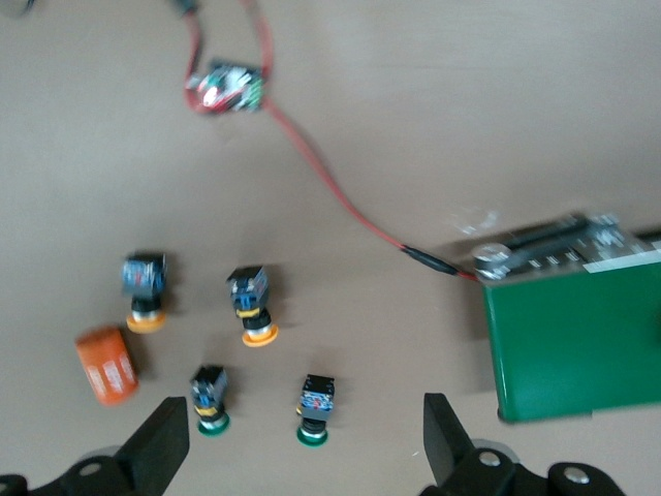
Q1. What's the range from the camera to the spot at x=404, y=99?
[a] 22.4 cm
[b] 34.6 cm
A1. b

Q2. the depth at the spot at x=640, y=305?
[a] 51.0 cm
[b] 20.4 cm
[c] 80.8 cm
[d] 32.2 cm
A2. d

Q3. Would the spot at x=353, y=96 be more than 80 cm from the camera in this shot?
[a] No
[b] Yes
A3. a

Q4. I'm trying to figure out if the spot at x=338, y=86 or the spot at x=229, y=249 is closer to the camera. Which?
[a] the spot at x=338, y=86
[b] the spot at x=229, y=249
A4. a

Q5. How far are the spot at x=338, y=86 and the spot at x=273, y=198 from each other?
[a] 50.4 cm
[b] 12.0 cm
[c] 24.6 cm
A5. b

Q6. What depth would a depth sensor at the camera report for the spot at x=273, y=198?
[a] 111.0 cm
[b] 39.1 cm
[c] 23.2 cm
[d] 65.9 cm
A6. b

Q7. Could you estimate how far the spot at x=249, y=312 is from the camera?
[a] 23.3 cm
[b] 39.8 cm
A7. b

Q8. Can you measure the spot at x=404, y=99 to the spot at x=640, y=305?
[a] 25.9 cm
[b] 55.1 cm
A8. a

